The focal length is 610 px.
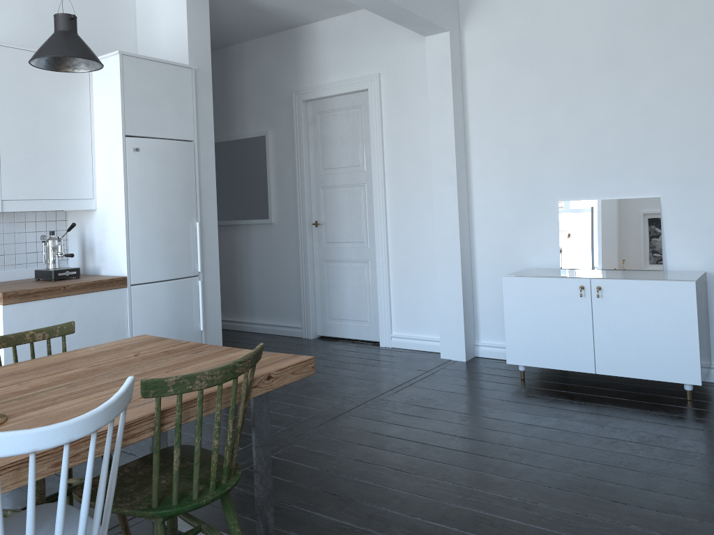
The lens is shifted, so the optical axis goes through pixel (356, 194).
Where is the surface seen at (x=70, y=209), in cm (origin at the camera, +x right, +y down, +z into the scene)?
(-190, 10, 408)

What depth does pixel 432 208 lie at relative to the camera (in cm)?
527

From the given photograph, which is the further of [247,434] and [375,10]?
[375,10]

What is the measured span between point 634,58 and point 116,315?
394 centimetres

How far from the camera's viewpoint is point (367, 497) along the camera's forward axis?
8.73 ft

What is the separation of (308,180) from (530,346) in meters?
2.79

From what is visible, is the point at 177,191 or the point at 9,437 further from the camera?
the point at 177,191

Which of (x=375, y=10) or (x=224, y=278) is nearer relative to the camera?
(x=375, y=10)

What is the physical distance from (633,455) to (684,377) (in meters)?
0.95

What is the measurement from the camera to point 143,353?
2444mm

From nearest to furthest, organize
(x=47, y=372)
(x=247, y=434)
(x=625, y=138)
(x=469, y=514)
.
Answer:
(x=47, y=372), (x=469, y=514), (x=247, y=434), (x=625, y=138)

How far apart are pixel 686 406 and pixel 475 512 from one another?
6.06ft

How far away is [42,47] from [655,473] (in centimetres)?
373

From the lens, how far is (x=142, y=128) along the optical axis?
4.19m

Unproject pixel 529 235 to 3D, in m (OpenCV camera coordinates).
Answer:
(1.34, 0.32, 4.78)

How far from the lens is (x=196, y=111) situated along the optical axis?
15.3 feet

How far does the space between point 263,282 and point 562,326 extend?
131 inches

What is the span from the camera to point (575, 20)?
4.57 meters

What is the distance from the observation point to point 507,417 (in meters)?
3.57

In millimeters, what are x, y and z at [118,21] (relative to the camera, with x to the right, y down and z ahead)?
(-1892, -1372, 4879)

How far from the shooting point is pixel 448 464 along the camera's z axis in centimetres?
295

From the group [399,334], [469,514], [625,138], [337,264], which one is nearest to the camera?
[469,514]

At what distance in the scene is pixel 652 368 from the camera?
12.3ft
